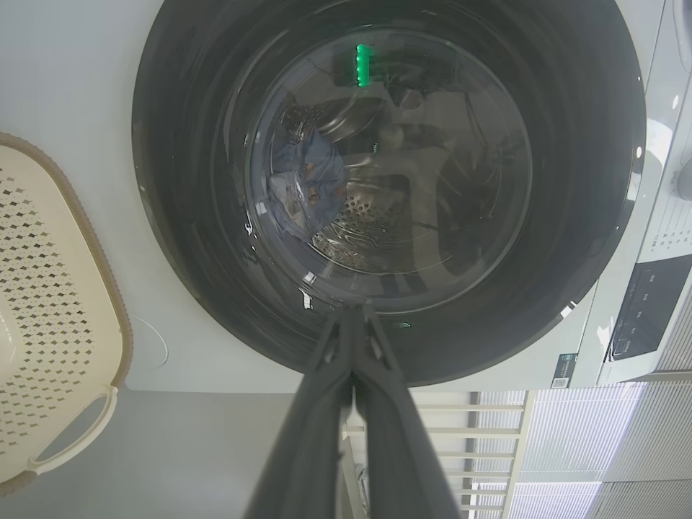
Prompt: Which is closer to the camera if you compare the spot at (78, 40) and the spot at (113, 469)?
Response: The spot at (78, 40).

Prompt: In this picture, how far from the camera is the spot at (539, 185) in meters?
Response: About 0.348 m.

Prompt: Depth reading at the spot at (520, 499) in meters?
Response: About 1.976 m.

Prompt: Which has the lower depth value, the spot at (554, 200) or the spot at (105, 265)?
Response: The spot at (554, 200).

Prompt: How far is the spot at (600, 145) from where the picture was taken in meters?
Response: About 0.304 m.

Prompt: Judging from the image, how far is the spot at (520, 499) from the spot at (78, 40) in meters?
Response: About 2.690 m.

